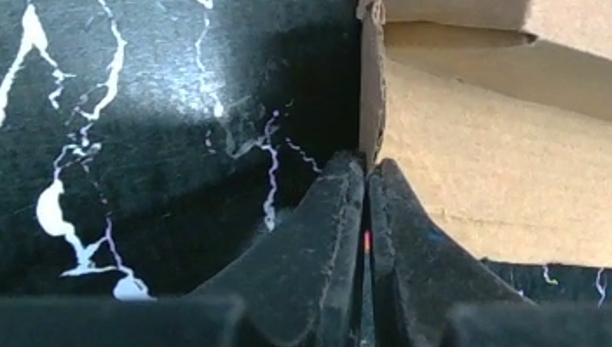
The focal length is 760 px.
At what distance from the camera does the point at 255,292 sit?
0.084m

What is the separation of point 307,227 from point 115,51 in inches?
2.27

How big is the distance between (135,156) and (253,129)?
0.97 inches

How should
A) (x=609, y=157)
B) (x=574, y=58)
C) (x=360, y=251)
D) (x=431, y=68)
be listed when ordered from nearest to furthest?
(x=360, y=251) → (x=574, y=58) → (x=431, y=68) → (x=609, y=157)

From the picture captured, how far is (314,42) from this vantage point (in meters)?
0.160

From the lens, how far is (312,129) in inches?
6.46

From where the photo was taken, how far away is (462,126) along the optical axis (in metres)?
0.175

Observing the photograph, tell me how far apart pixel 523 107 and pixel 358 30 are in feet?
0.158

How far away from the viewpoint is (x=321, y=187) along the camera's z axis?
0.407ft

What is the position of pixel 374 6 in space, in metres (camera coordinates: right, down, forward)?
(0.013, -0.033, 0.145)

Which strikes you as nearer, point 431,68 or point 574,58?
point 574,58

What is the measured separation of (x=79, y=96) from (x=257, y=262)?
0.205 feet

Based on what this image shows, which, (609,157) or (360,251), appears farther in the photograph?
(609,157)

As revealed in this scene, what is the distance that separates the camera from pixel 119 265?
0.150m

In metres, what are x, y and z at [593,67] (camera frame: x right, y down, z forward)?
(0.056, -0.020, 0.140)

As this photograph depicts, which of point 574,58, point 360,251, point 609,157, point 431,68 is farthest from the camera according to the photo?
point 609,157

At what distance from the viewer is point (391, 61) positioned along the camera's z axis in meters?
0.165

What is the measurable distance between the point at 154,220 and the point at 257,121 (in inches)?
1.11

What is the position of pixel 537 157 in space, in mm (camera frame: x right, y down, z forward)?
(59, -4, 186)

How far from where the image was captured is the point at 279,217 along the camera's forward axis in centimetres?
16.5

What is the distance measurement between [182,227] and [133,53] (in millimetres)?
36

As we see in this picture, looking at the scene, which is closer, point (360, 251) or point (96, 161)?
point (360, 251)

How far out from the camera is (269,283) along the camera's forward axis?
87 mm
